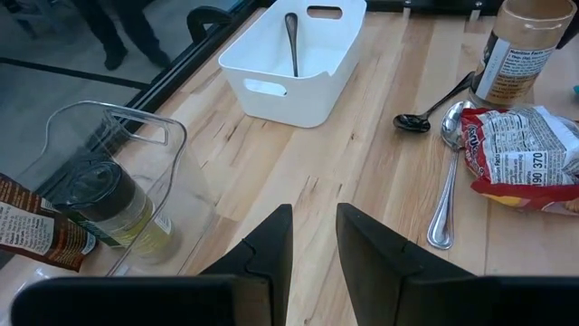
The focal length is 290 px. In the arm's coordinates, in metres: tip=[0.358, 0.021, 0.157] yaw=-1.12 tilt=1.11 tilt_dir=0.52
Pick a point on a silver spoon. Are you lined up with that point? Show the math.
Silver spoon: pixel (442, 223)
Spot straight below the gripper: below the picture
Offset right in the picture ≈ 0.108 m
Offset up in the picture ≈ 0.086 m
Picture right, in the arm's axes = (cos(yaw), sin(yaw)) = (cos(-1.12), sin(-1.12)) = (0.436, -0.900)
Picture up, in the arm's axes = (-sin(yaw), cos(yaw)) = (0.900, 0.436)
Move = offset right * picture right + offset up * picture up = 0.108 * (0.436, -0.900) + 0.086 * (0.900, 0.436) = (0.124, -0.060) m
Target = tip + move = (0.358, 0.021) + (0.124, -0.060) = (0.482, -0.039) m
Distance to move = sqrt(0.124^2 + (-0.060)^2) = 0.138 m
Lined up (within 0.02 m)? 0.138 >= 0.02, so no
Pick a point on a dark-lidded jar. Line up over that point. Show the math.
Dark-lidded jar: pixel (99, 196)
Spot straight below the gripper: below the picture
Offset right in the picture ≈ -0.159 m
Offset up in the picture ≈ 0.069 m
Picture right, in the arm's axes = (cos(yaw), sin(yaw)) = (cos(-1.12), sin(-1.12)) = (0.436, -0.900)
Picture up, in the arm's axes = (-sin(yaw), cos(yaw)) = (0.900, 0.436)
Move = offset right * picture right + offset up * picture up = -0.159 * (0.436, -0.900) + 0.069 * (0.900, 0.436) = (-0.007, 0.173) m
Target = tip + move = (0.358, 0.021) + (-0.007, 0.173) = (0.351, 0.194) m
Distance to move = sqrt((-0.007)^2 + 0.173^2) = 0.173 m
Lined up already (within 0.02 m)? 0.173 >= 0.02, so no
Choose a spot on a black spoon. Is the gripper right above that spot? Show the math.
Black spoon: pixel (415, 123)
Spot straight below the gripper: below the picture
Offset right in the picture ≈ 0.114 m
Offset up in the picture ≈ 0.204 m
Picture right, in the arm's axes = (cos(yaw), sin(yaw)) = (cos(-1.12), sin(-1.12)) = (0.436, -0.900)
Picture up, in the arm's axes = (-sin(yaw), cos(yaw)) = (0.900, 0.436)
Move = offset right * picture right + offset up * picture up = 0.114 * (0.436, -0.900) + 0.204 * (0.900, 0.436) = (0.233, -0.014) m
Target = tip + move = (0.358, 0.021) + (0.233, -0.014) = (0.591, 0.007) m
Distance to move = sqrt(0.233^2 + (-0.014)^2) = 0.233 m
Lined up (within 0.02 m)? 0.233 >= 0.02, so no
